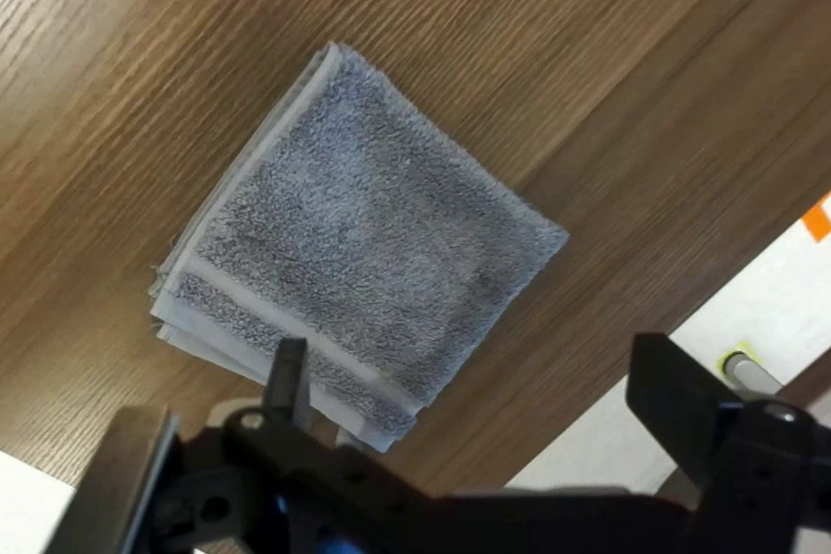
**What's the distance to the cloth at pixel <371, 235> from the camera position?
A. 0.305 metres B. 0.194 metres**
A.

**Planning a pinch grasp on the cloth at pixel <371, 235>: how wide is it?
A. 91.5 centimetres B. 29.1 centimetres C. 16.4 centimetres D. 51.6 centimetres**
C.

